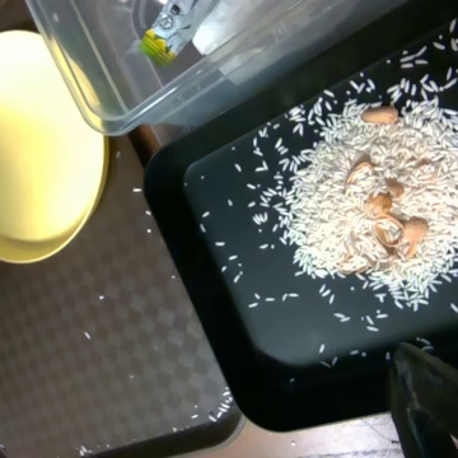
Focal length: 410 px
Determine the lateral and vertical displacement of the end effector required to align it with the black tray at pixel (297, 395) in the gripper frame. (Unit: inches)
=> You'd move 3.0 in right and 5.5 in down.
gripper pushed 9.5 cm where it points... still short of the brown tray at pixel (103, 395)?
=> Yep
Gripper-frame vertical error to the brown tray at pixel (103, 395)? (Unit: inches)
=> You'd move 7.8 in down.
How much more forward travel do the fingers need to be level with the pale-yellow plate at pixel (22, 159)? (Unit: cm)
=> 27.1 cm in the pointing direction.
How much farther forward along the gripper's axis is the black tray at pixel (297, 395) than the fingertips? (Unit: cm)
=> Roughly 12.8 cm.
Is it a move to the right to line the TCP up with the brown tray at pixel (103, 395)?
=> Nope
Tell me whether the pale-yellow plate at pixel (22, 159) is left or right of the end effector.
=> Left, that's it.
